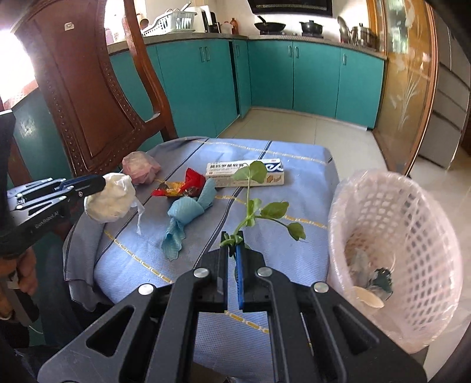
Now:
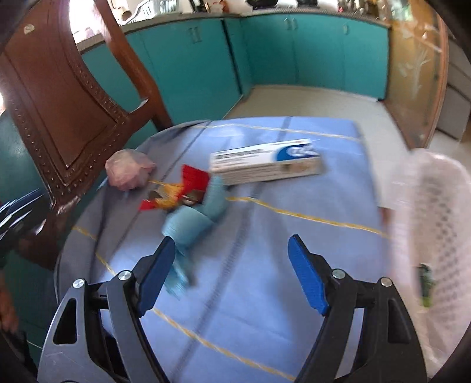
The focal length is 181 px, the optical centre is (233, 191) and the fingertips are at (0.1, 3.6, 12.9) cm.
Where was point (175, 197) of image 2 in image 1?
[179, 190]
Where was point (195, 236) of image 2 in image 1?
[191, 217]
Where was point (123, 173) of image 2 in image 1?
[138, 170]
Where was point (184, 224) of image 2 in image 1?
[184, 208]
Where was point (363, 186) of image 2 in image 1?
[319, 196]
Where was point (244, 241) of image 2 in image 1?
[224, 225]
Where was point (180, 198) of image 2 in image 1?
[182, 191]
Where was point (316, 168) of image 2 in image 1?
[282, 180]
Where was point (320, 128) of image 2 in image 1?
[295, 151]
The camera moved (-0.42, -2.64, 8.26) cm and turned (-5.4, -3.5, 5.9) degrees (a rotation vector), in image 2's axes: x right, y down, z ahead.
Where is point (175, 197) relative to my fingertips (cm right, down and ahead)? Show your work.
In image 1: (179, 190)
Lens distortion: small
Without the rotation = (179, 190) rotated by (5.4, 3.5, -5.9) degrees = (190, 178)
Shift in y = 178 - 197 = -19 px
Pixels from centre = 178 - 191 = -13 px
Depth = (focal length · move down - pixels from centre · move ahead) / shift = (181 · (-2.64) - (-13) · 8.26) / (-19) = (-477.84 - (-107.38)) / (-19) = -370.46 / (-19) = 19.5 cm
Right of the camera ≈ -6.5 cm
Down from the camera ≈ 0.8 cm
From the fingertips = (right, down, depth) - fingertips = (-6.5, 0.8, 19.5) - (0.1, 3.6, 12.9) = (-6.6, -2.8, 6.6) cm
Between the fingers? no
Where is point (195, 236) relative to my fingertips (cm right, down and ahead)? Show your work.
In image 1: (191, 217)
Lens distortion: small
Without the rotation = (191, 217) rotated by (5.4, 3.5, -5.9) degrees = (205, 203)
Shift in y = 203 - 236 = -33 px
Pixels from centre = 203 - 191 = 12 px
Depth = (focal length · move down - pixels from centre · move ahead) / shift = (181 · (-2.64) - 12 · 8.26) / (-33) = (-477.84 - 99.12) / (-33) = -576.96 / (-33) = 17.5 cm
Right of the camera ≈ -3.8 cm
Down from the camera ≈ 4.5 cm
From the fingertips = (right, down, depth) - fingertips = (-3.8, 4.5, 17.5) - (0.1, 3.6, 12.9) = (-3.9, 0.9, 4.6) cm
Between the fingers? no
